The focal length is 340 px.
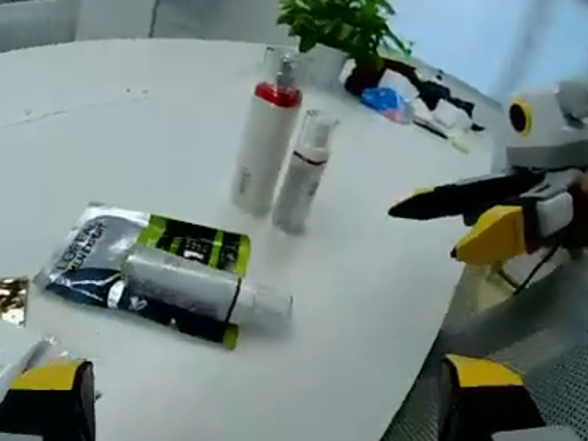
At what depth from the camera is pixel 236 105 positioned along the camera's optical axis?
0.607 meters

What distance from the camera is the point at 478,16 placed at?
1600 millimetres

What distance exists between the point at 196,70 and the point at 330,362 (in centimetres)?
75.0

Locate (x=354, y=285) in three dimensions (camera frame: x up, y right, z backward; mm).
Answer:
(-61, 58, -311)

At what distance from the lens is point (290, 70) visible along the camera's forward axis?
279 mm

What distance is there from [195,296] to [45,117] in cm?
40.3

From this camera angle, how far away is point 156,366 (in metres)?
0.189

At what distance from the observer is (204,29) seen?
2645 mm

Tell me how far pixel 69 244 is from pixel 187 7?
324.6 centimetres

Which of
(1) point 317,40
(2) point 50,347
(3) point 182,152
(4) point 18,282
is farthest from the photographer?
(1) point 317,40

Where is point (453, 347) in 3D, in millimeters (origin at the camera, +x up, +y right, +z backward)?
(-119, 154, -278)

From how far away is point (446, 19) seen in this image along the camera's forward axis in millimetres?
1719

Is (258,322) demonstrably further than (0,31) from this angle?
No

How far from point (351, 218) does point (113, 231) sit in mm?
267

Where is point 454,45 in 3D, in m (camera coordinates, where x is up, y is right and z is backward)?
(1.101, 1.058, -1.766)

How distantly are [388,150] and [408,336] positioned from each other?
1.513 feet

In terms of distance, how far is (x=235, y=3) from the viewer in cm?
240.0

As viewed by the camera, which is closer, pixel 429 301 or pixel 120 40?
pixel 429 301

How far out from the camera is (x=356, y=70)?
39.26 inches

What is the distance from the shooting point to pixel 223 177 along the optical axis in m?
0.392

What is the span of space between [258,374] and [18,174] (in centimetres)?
32.6

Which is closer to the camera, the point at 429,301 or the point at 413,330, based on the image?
the point at 413,330

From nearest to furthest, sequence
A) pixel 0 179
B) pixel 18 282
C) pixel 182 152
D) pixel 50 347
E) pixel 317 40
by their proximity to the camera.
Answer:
pixel 50 347, pixel 18 282, pixel 0 179, pixel 182 152, pixel 317 40
